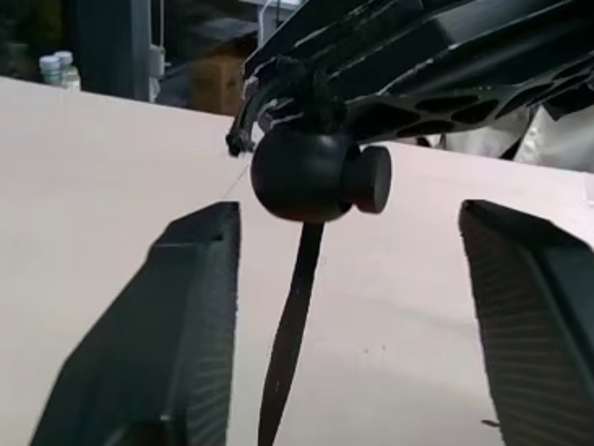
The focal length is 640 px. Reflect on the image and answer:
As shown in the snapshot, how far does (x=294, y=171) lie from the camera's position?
0.324ft

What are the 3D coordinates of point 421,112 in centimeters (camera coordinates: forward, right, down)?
(10.8, 2.1, -1.9)

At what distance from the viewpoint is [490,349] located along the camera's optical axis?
0.095 m

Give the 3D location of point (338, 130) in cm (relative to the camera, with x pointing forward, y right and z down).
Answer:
(10.1, 0.7, -1.5)

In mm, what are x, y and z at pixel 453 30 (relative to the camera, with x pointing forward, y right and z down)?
(101, 25, -31)

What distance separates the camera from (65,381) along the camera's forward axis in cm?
6.7

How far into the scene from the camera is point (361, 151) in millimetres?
102

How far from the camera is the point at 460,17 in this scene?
0.102 m

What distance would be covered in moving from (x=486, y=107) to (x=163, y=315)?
0.232 feet

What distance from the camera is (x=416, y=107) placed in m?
0.106

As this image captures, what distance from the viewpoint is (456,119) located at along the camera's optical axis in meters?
0.114

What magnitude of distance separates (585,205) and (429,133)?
54.3 centimetres

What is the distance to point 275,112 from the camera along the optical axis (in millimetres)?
104

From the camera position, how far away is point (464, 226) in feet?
0.376
